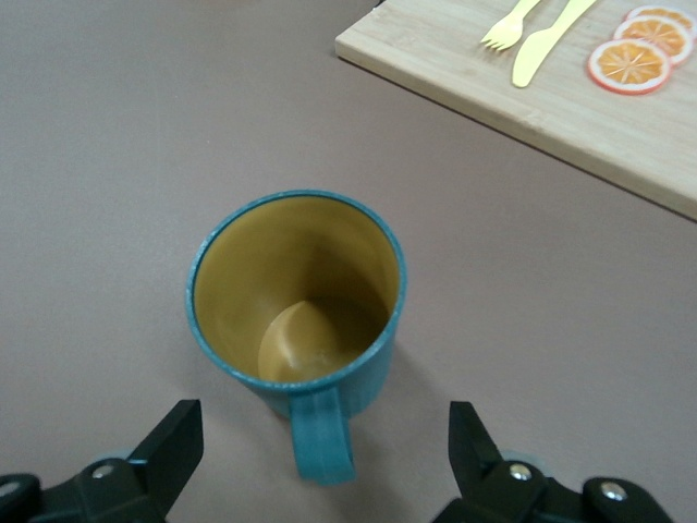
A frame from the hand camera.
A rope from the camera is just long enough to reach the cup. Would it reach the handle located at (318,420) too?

yes

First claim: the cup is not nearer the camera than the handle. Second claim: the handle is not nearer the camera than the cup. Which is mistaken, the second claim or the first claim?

the second claim

